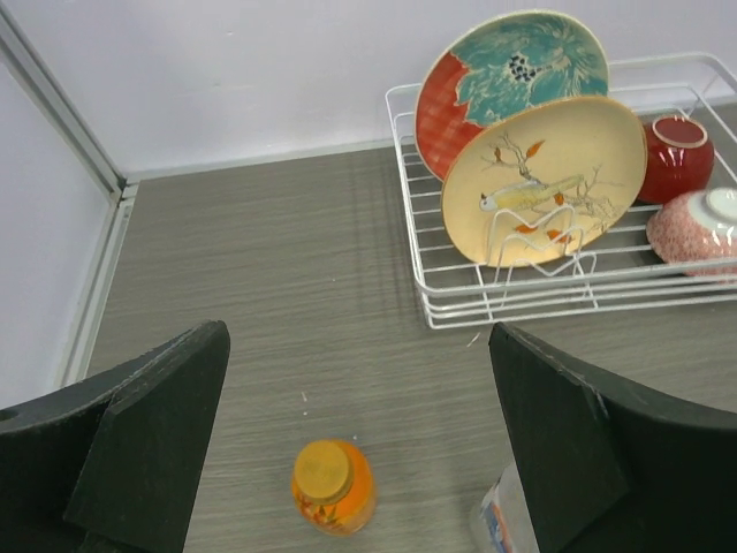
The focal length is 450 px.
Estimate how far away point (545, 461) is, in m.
0.106
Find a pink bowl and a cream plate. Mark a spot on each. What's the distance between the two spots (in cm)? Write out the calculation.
Pink bowl: pixel (694, 227), depth ≈ 45.6 cm
Cream plate: pixel (567, 158), depth ≈ 42.8 cm
Gap across the image ≈ 15.7 cm
Depth gap = 45.6 − 42.8 = 2.8 cm
Distance = √(gap across the image² + depth gap²) = √(15.7² + 2.8²) = 15.9 cm
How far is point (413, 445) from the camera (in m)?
0.421
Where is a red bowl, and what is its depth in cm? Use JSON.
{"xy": [679, 143], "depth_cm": 50.6}
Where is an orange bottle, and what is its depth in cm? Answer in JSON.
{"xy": [334, 489], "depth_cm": 29.6}
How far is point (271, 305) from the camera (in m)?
0.522
